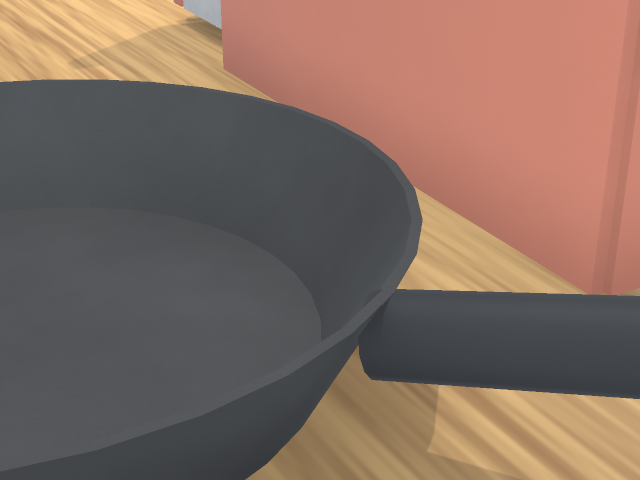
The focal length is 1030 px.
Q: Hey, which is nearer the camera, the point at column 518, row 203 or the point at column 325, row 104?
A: the point at column 518, row 203
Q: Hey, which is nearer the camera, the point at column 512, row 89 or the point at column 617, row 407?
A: the point at column 617, row 407
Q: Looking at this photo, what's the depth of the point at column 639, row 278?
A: 331 mm
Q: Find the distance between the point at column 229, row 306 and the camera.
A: 314 mm
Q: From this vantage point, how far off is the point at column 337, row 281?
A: 307 mm
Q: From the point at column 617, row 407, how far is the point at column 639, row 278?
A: 71 mm
